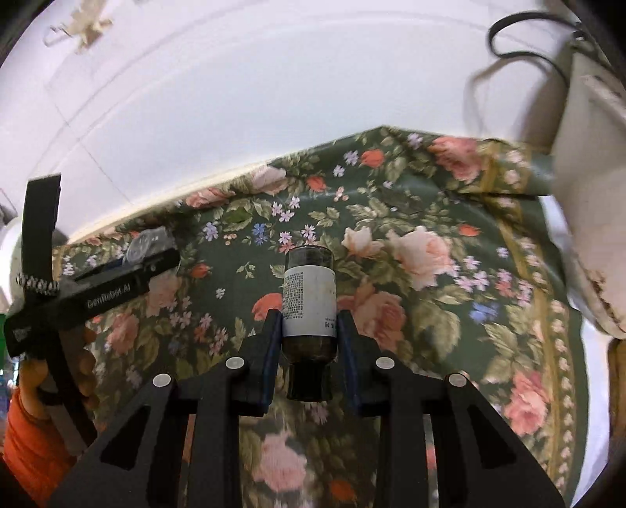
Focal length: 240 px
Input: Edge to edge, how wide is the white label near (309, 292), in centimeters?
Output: 2.6cm
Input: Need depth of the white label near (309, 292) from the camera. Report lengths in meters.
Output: 0.110m
